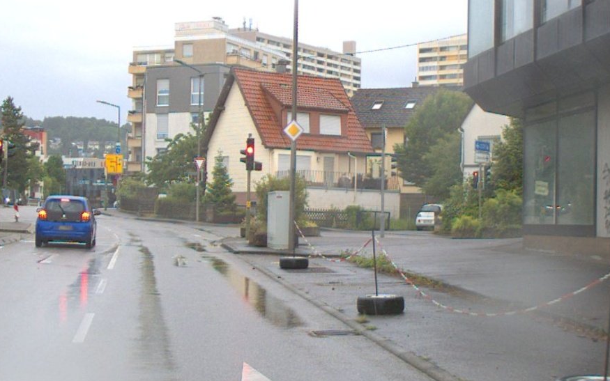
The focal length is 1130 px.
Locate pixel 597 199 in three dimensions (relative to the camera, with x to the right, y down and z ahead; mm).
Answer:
(5951, 169, 22964)

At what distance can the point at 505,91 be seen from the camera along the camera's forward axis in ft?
85.9

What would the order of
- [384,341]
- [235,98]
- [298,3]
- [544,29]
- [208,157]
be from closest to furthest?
[384,341]
[544,29]
[298,3]
[208,157]
[235,98]

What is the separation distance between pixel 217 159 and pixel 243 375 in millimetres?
62954

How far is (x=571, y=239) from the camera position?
968 inches

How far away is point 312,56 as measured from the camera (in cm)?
3035

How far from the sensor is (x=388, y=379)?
373 inches

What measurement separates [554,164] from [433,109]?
50.2 meters

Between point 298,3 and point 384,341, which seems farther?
point 298,3

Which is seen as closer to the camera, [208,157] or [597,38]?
[597,38]

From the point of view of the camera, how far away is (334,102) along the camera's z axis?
232 ft

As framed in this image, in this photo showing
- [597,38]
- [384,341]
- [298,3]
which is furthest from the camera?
[298,3]

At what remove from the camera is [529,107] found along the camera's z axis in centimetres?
2729

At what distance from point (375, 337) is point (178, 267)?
11.6 metres

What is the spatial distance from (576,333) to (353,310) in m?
3.48

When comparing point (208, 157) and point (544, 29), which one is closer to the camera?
point (544, 29)

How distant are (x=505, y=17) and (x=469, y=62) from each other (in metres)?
2.32

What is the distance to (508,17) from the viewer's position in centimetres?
2555

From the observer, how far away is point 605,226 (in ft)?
74.7

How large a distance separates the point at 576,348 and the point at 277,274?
11.1m

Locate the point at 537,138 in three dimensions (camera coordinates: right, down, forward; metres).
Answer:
(5.60, -1.20, 27.22)

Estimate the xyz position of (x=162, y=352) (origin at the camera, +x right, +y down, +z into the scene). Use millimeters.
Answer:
(-1379, 1500, 10920)

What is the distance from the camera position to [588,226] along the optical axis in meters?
23.6
